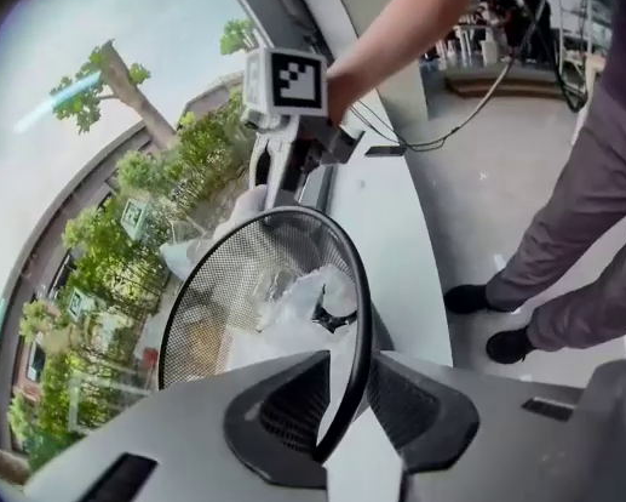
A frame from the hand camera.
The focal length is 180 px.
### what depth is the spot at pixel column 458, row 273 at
22.2 in

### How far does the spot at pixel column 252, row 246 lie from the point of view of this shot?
8.0 in

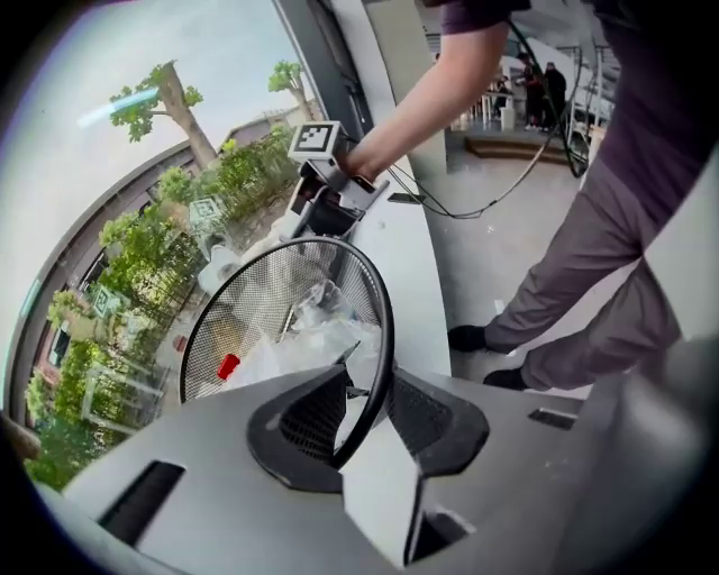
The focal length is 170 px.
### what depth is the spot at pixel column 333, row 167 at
7.5 in

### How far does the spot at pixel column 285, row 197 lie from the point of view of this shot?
64.7 in

